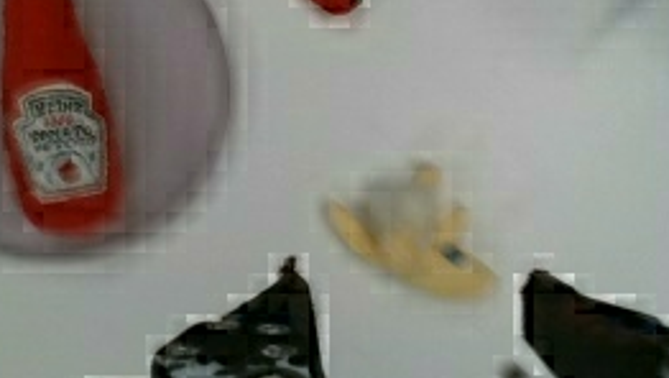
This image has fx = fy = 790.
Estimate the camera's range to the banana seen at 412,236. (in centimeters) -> 59.1 centimeters
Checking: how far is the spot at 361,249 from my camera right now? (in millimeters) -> 587 millimeters
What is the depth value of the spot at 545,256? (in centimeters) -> 60.2 centimeters
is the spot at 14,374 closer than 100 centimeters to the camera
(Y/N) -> Y
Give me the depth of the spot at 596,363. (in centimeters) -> 15.4 centimeters
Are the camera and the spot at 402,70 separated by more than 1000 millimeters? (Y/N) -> N
